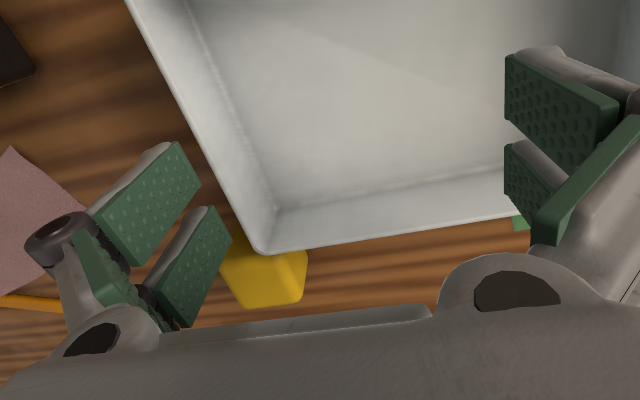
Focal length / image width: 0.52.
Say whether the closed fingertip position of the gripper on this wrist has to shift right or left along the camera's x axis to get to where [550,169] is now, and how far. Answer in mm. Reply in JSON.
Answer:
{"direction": "right", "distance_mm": 59}

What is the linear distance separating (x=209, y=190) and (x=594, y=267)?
0.24m

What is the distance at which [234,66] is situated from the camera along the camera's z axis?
0.20 m

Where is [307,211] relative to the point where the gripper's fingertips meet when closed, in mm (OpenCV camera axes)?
(-17, 21, 110)

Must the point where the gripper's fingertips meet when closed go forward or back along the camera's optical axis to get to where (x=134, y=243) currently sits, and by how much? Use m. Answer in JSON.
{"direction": "back", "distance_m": 0.029}

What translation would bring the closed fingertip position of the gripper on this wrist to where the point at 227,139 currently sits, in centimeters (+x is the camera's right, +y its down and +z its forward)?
(-6.2, -2.2, 7.1)

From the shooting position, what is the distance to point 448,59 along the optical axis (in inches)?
7.28

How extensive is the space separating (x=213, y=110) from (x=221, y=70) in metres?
0.03

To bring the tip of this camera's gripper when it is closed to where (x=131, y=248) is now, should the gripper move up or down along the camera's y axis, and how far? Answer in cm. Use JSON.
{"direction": "down", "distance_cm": 2.7}

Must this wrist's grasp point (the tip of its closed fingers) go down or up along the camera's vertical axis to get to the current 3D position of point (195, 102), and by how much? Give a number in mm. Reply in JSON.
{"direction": "up", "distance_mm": 36}

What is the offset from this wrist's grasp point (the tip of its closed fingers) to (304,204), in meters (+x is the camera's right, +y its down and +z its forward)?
(-0.019, 0.016, 0.117)

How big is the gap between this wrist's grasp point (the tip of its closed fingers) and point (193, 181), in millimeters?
58

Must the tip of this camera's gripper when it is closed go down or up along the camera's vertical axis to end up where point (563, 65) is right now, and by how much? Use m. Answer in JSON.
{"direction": "up", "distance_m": 0.020}

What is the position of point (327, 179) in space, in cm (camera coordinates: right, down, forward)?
(0.5, -1.4, 23.4)

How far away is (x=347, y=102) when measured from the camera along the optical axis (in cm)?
20.3

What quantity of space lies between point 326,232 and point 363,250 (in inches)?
2.84

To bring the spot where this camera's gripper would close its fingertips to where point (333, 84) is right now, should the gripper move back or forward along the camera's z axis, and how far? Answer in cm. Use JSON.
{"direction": "forward", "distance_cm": 6.9}

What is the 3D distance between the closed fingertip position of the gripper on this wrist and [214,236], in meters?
0.06

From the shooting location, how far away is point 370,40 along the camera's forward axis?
0.600ft

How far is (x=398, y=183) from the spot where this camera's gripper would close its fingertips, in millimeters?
111
